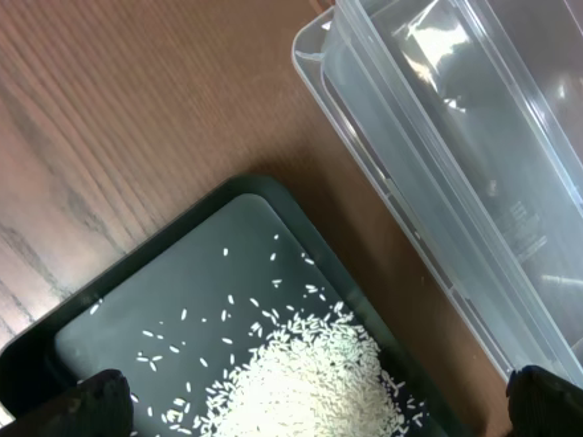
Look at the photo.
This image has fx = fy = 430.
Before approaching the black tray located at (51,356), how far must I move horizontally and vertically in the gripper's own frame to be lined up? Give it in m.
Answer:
left by 0.161 m; down by 0.106 m
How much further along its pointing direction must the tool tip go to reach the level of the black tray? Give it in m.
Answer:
0.130 m
